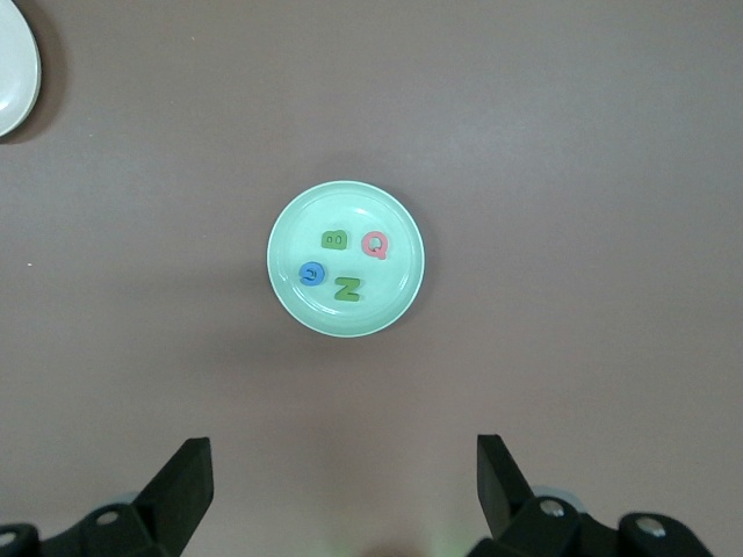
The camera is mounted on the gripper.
I'm about to grab the pale green plate at column 289, row 297. How wide is it?
a: 4.5in
b: 2.5in
c: 13.6in
d: 7.8in
=> d: 7.8in
i need the depth for the pale green plate at column 289, row 297
a: 101.8in
b: 22.9in
c: 48.3in
=> b: 22.9in
